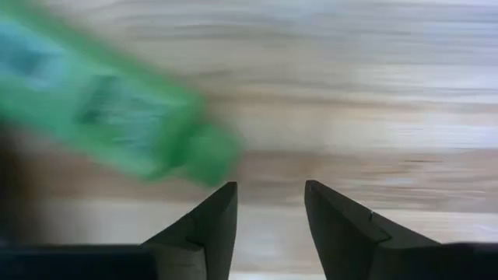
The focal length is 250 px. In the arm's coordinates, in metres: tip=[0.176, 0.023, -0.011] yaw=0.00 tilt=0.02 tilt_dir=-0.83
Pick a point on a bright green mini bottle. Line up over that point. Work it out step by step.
Bright green mini bottle: at (117, 117)
Where the gripper would land: (271, 171)
Offset right in the image ≈ -0.066 m
Offset up in the image ≈ 0.030 m
Image right, in the arm's axes = (cos(yaw), sin(yaw)) = (cos(0.00), sin(0.00)) = (1.000, 0.000)
Image up, in the arm's axes = (-sin(yaw), cos(yaw)) = (0.000, 1.000)
Move = offset right × image right + offset up × image up = -0.066 × (1.000, 0.000) + 0.030 × (0.000, 1.000) = (-0.066, 0.030) m
Goal = tip + move = (0.176, 0.023) + (-0.066, 0.030) = (0.110, 0.053) m
Distance to move = √((-0.066)² + 0.030²) = 0.072 m
Already lined up (within 0.02 m)? 0.072 ≥ 0.02, so no
